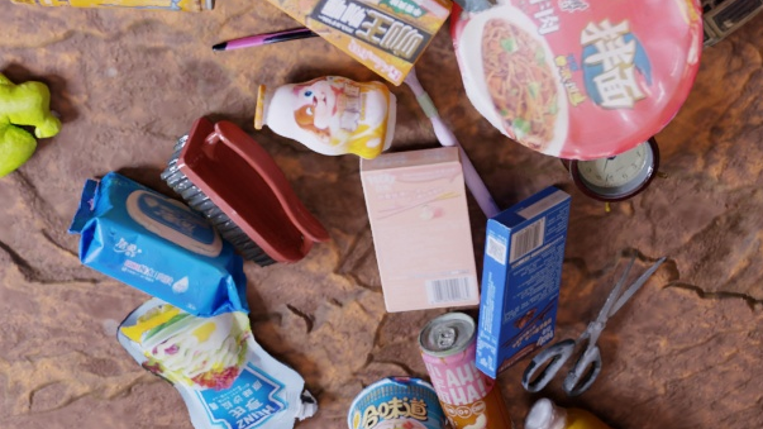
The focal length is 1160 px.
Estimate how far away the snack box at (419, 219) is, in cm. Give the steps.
Edge pixels: (408, 151), (430, 309)
True span across the line of sight ≈ 13.6 cm
Span in pixels = sqrt((430 - 408)^2 + (309 - 151)^2) = 160 px
Depth = focal length * true span / span in pixels = 1160 * 13.6 / 160 = 98.6 cm
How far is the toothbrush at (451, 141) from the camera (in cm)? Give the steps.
Edge pixels: (407, 75), (494, 215)
True span across the line of sight ≈ 13.8 cm
Span in pixels = sqrt((494 - 407)^2 + (215 - 75)^2) = 165 px
Depth = focal length * true span / span in pixels = 1160 * 13.8 / 165 = 97.0 cm
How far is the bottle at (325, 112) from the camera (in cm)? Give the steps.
Edge pixels: (255, 109), (395, 120)
True span across the line of sight ≈ 11.1 cm
Span in pixels = sqrt((395 - 255)^2 + (120 - 109)^2) = 140 px
Depth = focal length * true span / span in pixels = 1160 * 11.1 / 140 = 92.0 cm
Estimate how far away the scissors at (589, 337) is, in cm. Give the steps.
Edge pixels: (665, 258), (531, 393)
True span across the line of sight ≈ 17.5 cm
Span in pixels = sqrt((665 - 531)^2 + (393 - 258)^2) = 190 px
Depth = focal length * true span / span in pixels = 1160 * 17.5 / 190 = 106.8 cm
